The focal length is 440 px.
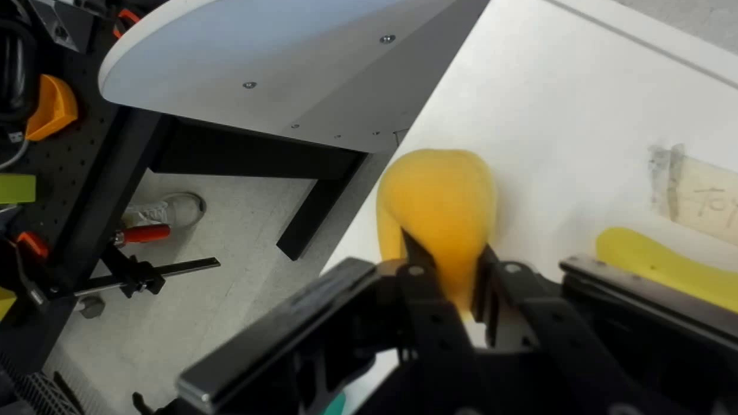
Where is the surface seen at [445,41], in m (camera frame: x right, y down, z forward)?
(0.048, -0.105, 0.275)

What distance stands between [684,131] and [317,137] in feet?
1.240

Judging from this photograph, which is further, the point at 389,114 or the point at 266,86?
the point at 389,114

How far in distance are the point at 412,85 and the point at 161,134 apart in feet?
0.835

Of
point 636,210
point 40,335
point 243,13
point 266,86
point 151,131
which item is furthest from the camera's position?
point 40,335

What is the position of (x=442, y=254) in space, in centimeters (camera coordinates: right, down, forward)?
(2.4, 1.5, 14.5)

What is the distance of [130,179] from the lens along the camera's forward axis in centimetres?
43.9

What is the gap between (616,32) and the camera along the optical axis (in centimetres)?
18.0

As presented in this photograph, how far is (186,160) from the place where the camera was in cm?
59.3

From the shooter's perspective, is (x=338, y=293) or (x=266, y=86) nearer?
(x=338, y=293)

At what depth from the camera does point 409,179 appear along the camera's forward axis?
0.523 ft

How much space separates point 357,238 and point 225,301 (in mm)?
1165

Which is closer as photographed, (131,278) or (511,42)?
(511,42)

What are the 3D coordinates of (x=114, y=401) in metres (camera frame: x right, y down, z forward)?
(-0.877, 0.669, 1.501)

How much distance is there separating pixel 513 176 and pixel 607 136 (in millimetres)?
41

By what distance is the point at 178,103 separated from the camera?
1.000 feet

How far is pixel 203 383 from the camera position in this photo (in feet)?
0.276

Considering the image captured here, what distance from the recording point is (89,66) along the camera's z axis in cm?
43.2

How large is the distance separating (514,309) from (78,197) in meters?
0.486

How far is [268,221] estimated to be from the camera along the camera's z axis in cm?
121.2

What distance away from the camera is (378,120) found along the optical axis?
1.526ft

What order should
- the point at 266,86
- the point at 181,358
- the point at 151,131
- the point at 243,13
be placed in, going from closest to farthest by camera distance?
1. the point at 243,13
2. the point at 266,86
3. the point at 151,131
4. the point at 181,358

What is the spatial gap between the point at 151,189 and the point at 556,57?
1.412 metres
